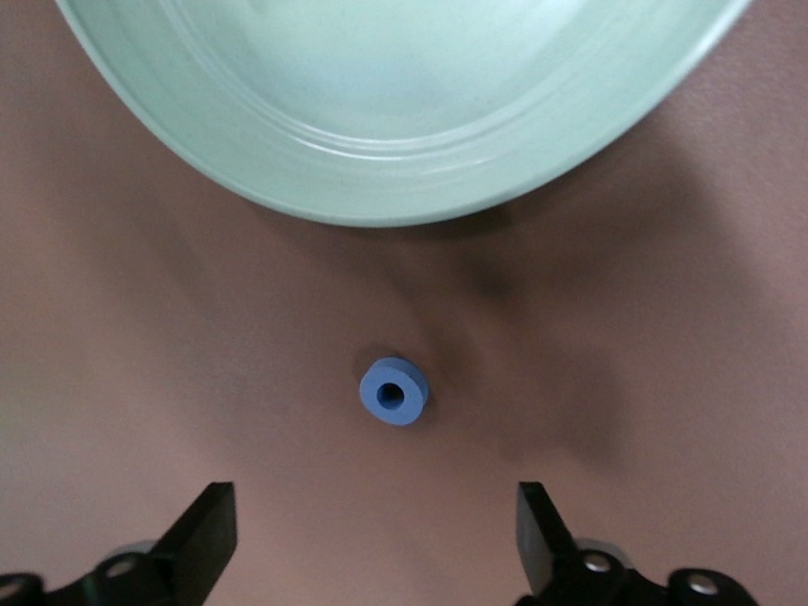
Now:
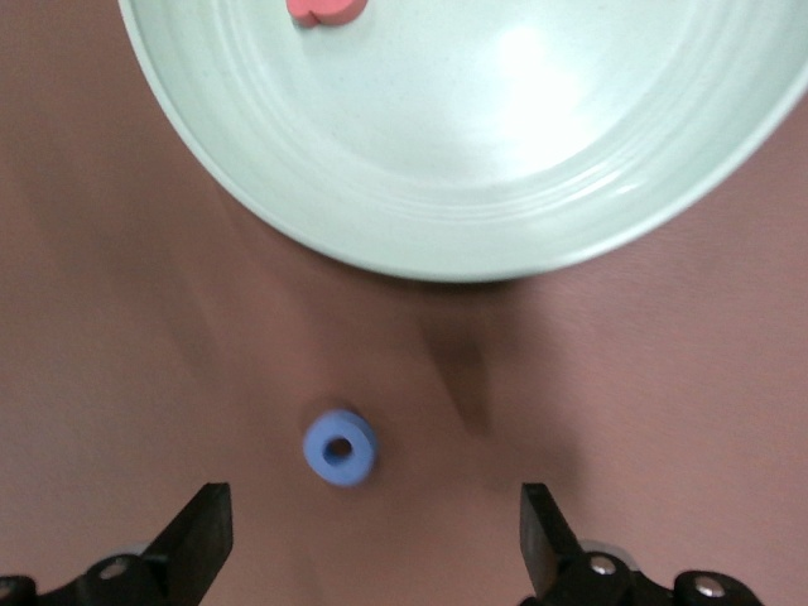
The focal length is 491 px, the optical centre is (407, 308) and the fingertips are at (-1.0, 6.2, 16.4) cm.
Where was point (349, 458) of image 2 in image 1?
[402, 400]
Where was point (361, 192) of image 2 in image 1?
[344, 144]
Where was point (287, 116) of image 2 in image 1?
[256, 83]
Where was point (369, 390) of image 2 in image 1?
[412, 333]
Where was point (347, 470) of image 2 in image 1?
[402, 411]
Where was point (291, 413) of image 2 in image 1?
[344, 367]
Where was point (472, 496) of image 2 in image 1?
[528, 421]
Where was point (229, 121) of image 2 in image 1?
[202, 107]
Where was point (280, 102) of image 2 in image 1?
[246, 70]
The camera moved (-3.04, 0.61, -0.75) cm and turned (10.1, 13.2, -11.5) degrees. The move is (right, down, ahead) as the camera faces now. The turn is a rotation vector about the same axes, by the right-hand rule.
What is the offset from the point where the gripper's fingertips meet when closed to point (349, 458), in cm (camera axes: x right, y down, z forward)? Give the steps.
Match in image 1: (402, 400)
Lens distortion: small
With the camera's turn undone = (402, 400) rotated by (-10.1, -13.2, 11.5) degrees = (254, 483)
Disparity in x = 254 - 349 = -95 px
Pixels from centre = 254 - 407 = -153 px
Depth = (focal length * move right - pixels from centre * move ahead) / disparity = (491 * (-3.04) - (-153) * (-0.75)) / (-95) = (-1492.64 - 114.75) / (-95) = -1607.39 / (-95) = 16.9 cm
Right of the camera = (x - centre x) * depth / focal length = (349 - 407) * 16.9 / 491 = -2.0 cm
Down from the camera = (y - centre y) * depth / focal length = (458 - 308) * 16.9 / 491 = 5.2 cm
Offset = (right, down, depth) - fingertips = (-2.0, 5.2, 16.9) - (-1.0, 6.2, 16.4) = (-1.0, -1.0, 0.5) cm
Between the fingers? maybe
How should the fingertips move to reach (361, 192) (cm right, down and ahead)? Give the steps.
Match in image 1: (344, 144)
Lens distortion: small
With the camera's turn undone = (344, 144) rotated by (-10.1, -13.2, 11.5) degrees = (256, 209)
Disparity in x = 256 - 361 = -105 px
Pixels from centre = 256 - 407 = -151 px
Depth = (focal length * move right - pixels from centre * move ahead) / disparity = (491 * (-3.04) - (-151) * (-0.75)) / (-105) = (-1492.64 - 113.25) / (-105) = -1605.89 / (-105) = 15.3 cm
Right of the camera = (x - centre x) * depth / focal length = (361 - 407) * 15.3 / 491 = -1.4 cm
Down from the camera = (y - centre y) * depth / focal length = (192 - 308) * 15.3 / 491 = -3.6 cm
Offset = (right, down, depth) - fingertips = (-1.4, -3.6, 15.3) - (-1.0, 6.2, 16.4) = (-0.4, -9.8, -1.1) cm
Between the fingers? no
